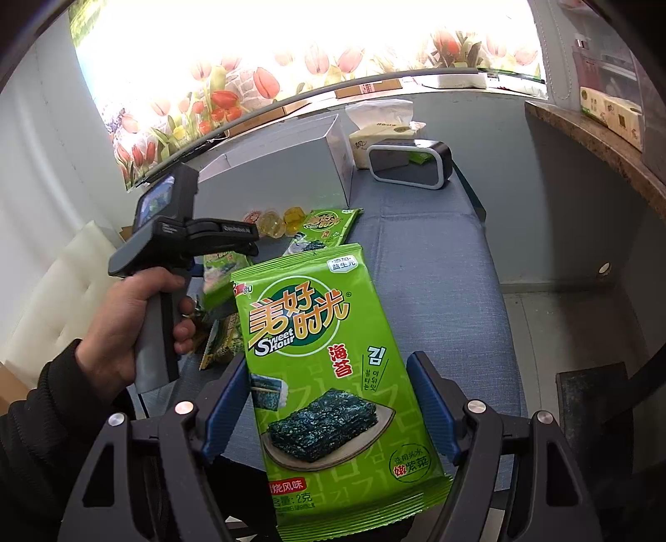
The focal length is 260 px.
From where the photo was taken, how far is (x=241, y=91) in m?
0.511

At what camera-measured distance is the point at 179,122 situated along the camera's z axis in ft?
1.891

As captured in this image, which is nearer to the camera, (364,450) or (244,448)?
(364,450)

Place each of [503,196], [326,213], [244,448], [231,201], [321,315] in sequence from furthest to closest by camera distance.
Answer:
1. [503,196]
2. [231,201]
3. [326,213]
4. [244,448]
5. [321,315]

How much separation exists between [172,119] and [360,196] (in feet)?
2.261

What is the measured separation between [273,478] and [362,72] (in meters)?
0.711

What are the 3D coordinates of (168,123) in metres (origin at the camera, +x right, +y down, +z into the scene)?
(-0.514, -0.529, 0.577)

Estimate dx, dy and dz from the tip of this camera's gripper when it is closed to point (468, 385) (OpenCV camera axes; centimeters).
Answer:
(10.5, 3.7, 3.4)

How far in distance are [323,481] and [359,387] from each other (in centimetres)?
4.2

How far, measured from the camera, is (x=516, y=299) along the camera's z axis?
80.2cm

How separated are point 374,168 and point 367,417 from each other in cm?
41.5

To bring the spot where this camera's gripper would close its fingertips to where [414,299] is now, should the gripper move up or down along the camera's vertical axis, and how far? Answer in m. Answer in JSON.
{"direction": "up", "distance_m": 0.026}

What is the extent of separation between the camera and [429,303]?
0.224 metres

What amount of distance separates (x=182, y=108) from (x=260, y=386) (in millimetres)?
843

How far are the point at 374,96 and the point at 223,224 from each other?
578 millimetres

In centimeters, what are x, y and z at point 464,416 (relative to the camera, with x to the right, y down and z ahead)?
(4.4, 4.1, 6.6)

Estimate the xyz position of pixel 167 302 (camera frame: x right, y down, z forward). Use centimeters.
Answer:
(-13.4, 1.2, 18.3)

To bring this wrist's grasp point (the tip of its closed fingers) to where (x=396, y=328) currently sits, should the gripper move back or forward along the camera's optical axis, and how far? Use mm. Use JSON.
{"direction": "forward", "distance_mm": 89}

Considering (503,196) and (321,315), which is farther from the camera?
(503,196)

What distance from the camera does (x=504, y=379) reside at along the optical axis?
0.154 metres

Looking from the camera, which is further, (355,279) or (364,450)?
(355,279)

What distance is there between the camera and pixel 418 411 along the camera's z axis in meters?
0.092

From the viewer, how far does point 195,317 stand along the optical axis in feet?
0.878

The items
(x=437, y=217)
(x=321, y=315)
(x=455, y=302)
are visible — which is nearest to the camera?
(x=321, y=315)

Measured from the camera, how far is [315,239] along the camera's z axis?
1.061 feet

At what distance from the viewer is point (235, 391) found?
0.089 meters

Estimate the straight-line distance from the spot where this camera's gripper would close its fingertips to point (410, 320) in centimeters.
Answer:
11.5
